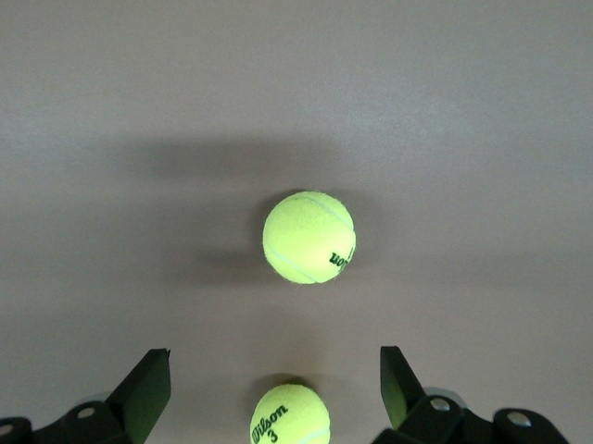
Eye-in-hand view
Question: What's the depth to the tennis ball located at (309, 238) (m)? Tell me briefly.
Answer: That's 0.243 meters.

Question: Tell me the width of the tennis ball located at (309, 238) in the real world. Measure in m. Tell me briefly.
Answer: 0.065 meters, roughly.

